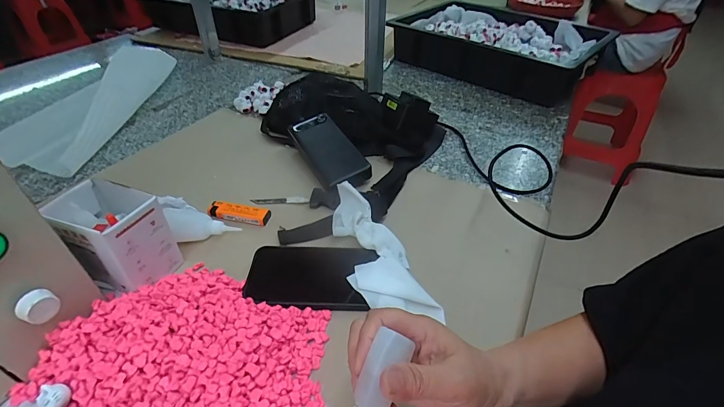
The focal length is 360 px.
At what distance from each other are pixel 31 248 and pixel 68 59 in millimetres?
924

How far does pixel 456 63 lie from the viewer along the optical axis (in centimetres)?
81.9

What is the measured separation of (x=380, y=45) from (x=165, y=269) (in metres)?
0.548

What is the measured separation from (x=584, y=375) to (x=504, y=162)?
1.195 ft

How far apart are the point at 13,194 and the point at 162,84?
626 millimetres

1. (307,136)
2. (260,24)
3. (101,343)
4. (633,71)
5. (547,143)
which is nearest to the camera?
(101,343)

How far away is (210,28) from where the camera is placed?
35.33 inches

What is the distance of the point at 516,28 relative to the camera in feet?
3.095

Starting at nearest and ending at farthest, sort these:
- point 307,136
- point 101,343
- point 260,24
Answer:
point 101,343, point 307,136, point 260,24

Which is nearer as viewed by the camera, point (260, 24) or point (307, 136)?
point (307, 136)

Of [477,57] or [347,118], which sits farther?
[477,57]

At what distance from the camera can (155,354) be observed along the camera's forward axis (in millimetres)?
301

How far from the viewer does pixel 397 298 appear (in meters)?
0.376

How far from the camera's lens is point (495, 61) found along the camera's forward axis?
0.755m

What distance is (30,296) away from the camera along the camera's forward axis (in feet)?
0.956

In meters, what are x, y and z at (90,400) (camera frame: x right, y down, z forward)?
(-0.218, 0.158, 0.293)

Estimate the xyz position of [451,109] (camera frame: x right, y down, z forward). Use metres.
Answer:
(0.184, -0.193, 0.746)

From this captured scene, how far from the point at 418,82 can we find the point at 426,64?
7.4cm

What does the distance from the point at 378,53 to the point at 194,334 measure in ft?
1.953

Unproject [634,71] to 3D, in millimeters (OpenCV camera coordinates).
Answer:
(1170, -568, 1567)

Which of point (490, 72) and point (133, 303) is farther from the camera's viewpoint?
point (490, 72)

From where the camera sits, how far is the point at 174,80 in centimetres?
84.5

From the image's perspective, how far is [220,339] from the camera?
0.313 meters
